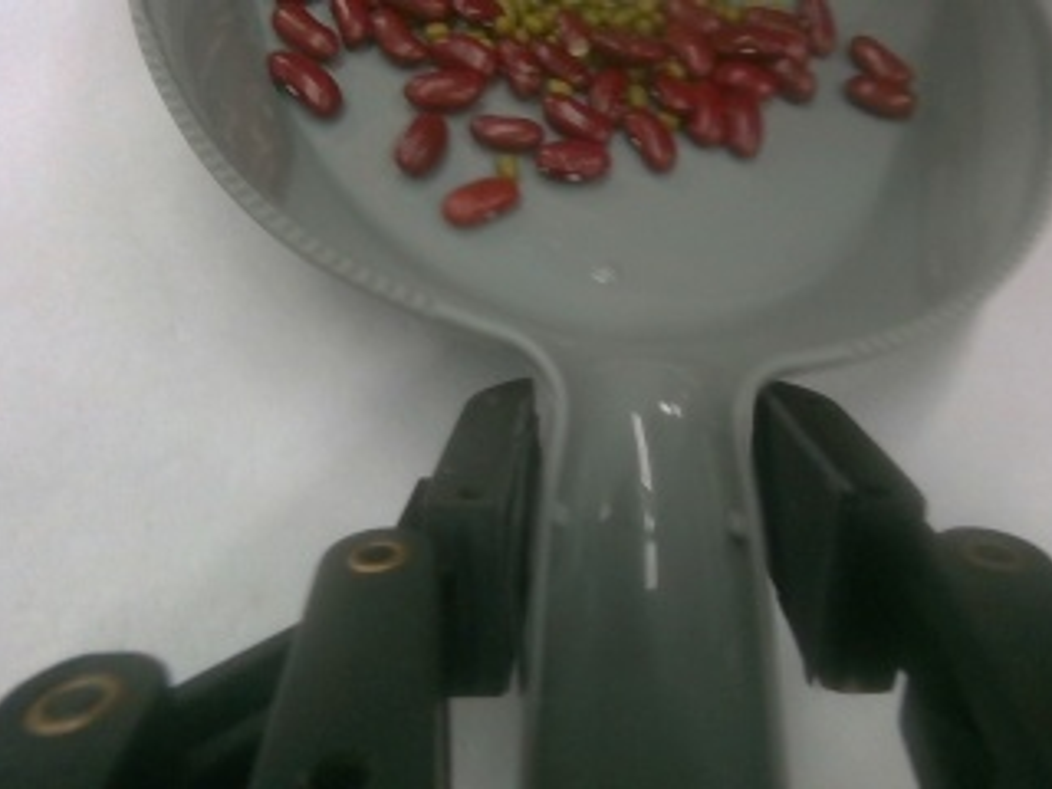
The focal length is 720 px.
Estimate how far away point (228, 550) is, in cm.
11.3
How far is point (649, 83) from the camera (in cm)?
16.1
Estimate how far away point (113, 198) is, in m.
0.132
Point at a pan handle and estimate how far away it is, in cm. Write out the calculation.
Location: (649, 626)
Opposite edges: (534, 575), (764, 575)
Span in the image = 764 − 534 = 230 px
Actual span ≈ 2.7 cm
Distance from the camera = focal length × actual span / span in the image = 720 × 2.7 / 230 = 8.5 cm
